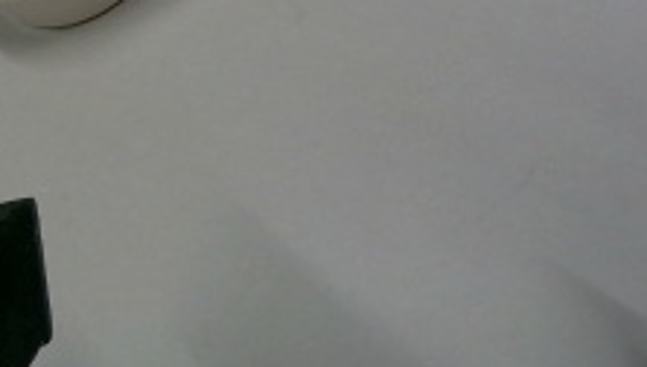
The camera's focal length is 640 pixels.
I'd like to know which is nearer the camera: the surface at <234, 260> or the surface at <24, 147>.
The closer one is the surface at <234, 260>.
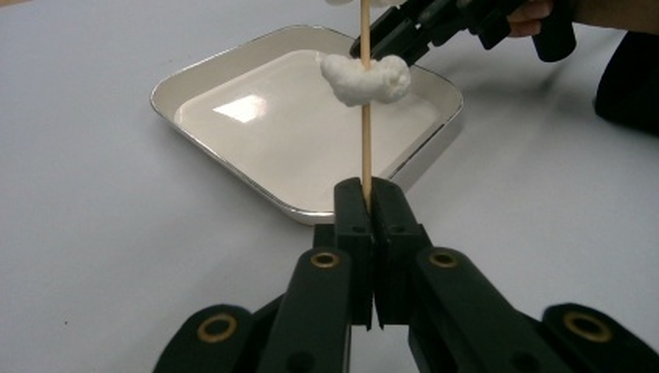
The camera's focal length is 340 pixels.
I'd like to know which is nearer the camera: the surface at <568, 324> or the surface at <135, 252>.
The closer one is the surface at <568, 324>.
